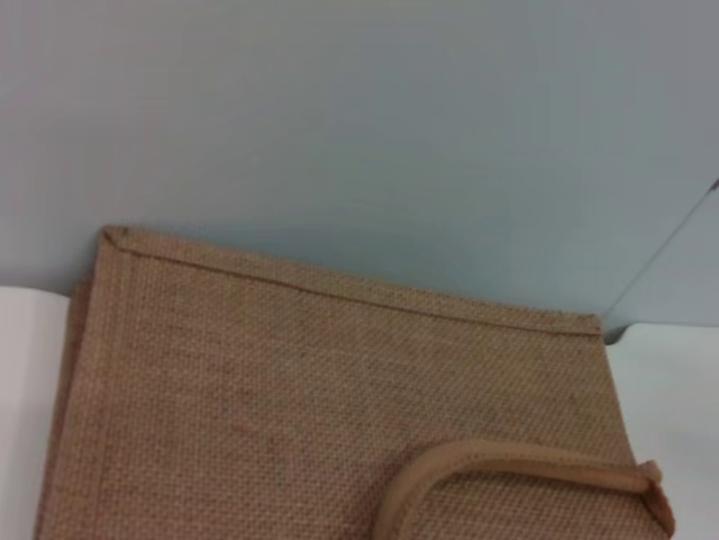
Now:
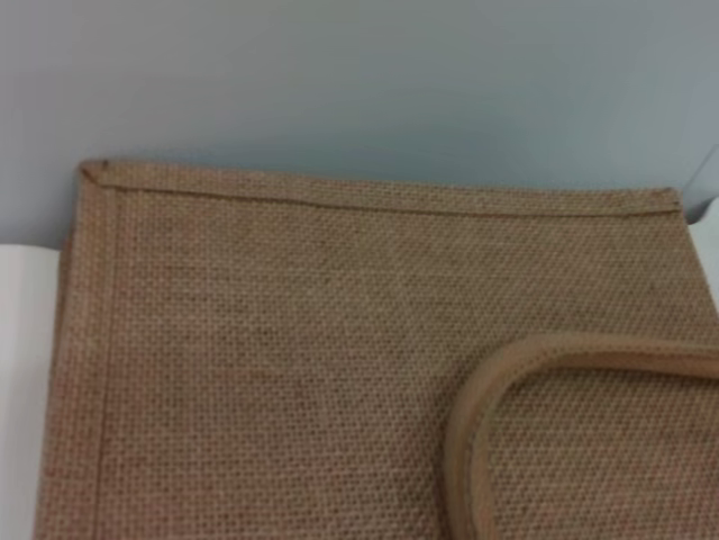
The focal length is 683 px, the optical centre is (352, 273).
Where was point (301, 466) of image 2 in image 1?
[267, 512]
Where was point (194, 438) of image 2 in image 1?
[180, 476]
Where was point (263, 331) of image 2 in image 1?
[245, 391]
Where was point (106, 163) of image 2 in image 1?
[126, 230]
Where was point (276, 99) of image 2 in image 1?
[280, 197]
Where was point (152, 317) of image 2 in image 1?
[152, 368]
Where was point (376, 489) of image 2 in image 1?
[329, 539]
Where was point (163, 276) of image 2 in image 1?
[164, 333]
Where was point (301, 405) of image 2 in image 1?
[272, 460]
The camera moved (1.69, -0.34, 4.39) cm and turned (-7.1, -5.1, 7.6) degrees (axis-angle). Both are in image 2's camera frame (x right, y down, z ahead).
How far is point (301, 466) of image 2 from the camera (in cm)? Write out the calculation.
Same point in image 1: (267, 512)
Lens distortion: small
Corrected for the turn = (267, 512) rotated by (7.1, 5.1, -7.6) degrees = (356, 424)
Parallax in x = 356 - 301 = 55 px
Pixels from centre = 356 - 352 = 4 px
Depth = (focal length · move right - pixels from centre · move ahead) / parallax = (683 · 1.69 - 4 · 4.39) / 55 = (1154.27 - 17.56) / 55 = 1136.71 / 55 = 20.7 cm
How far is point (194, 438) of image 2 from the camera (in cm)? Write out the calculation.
Same point in image 1: (180, 476)
Lens distortion: small
Corrected for the turn = (180, 476) rotated by (7.1, 5.1, -7.6) degrees = (269, 400)
Parallax in x = 269 - 194 = 75 px
Pixels from centre = 269 - 352 = -83 px
Depth = (focal length · move right - pixels from centre · move ahead) / parallax = (683 · 1.69 - (-83) · 4.39) / 75 = (1154.27 - (-364.37)) / 75 = 1518.64 / 75 = 20.2 cm
